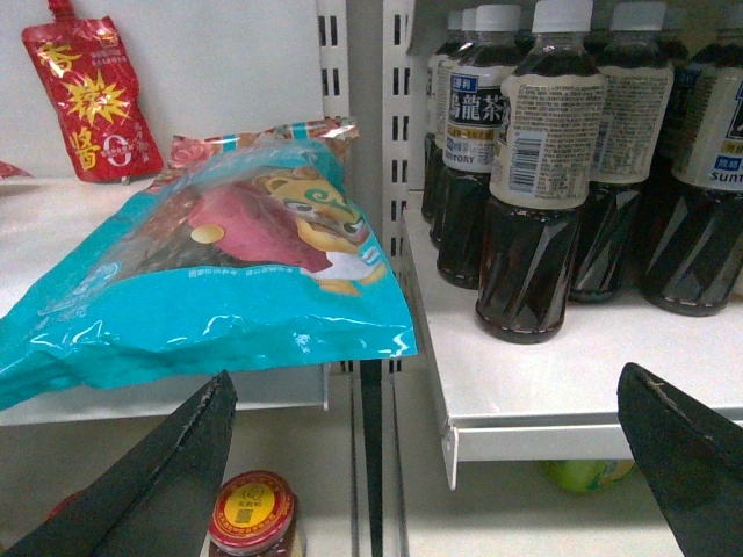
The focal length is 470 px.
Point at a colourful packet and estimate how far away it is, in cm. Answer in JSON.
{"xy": [244, 263], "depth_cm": 24.0}
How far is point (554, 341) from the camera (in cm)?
33.2
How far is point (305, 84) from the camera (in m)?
0.494
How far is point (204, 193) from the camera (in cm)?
31.8
